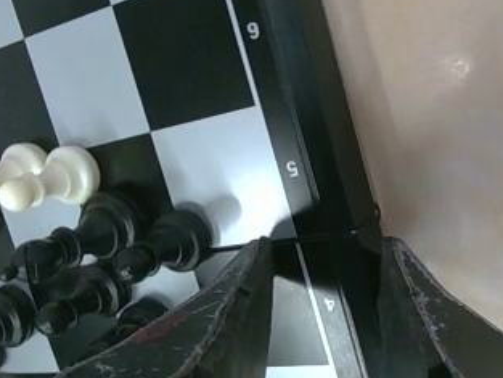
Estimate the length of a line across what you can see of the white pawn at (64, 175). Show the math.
Physical span ≈ 2.5 cm
Edge pixels: (3, 183), (99, 171)
Apparent span = √((99 − 3)² + (183 − 171)²) = 97 px
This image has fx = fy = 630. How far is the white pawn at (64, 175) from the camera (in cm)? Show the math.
Distance from the camera = focal length × physical span ÷ apparent span = 630 × 2.5 ÷ 97 = 16.2 cm
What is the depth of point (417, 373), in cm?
8.2
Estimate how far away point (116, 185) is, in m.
0.172
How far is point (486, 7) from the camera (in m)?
0.133
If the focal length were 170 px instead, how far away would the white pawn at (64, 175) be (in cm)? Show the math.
Distance from the camera = focal length × physical span ÷ apparent span = 170 × 2.5 ÷ 97 = 4.4 cm
